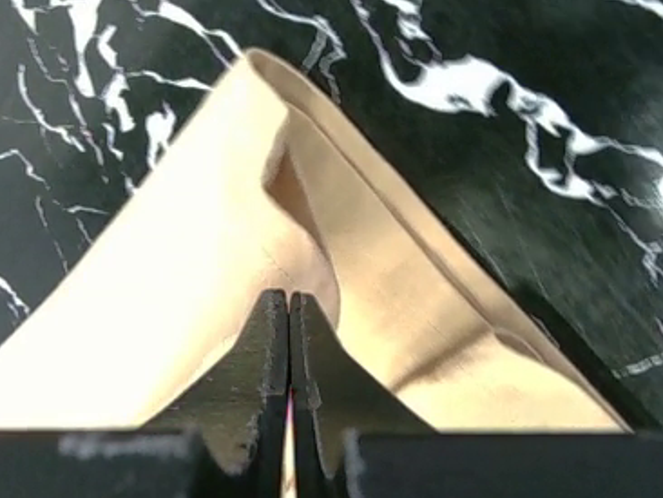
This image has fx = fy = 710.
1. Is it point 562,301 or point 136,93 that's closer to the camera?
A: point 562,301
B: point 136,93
A
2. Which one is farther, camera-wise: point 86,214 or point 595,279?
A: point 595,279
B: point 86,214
B
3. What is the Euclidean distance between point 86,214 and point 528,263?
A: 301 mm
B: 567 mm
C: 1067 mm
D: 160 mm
D
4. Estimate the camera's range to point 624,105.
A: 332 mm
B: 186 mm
B
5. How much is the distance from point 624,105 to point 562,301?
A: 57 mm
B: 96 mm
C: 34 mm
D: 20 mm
A
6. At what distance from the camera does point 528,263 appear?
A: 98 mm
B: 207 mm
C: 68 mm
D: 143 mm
B
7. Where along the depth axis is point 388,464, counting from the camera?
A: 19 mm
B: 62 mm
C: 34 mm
C
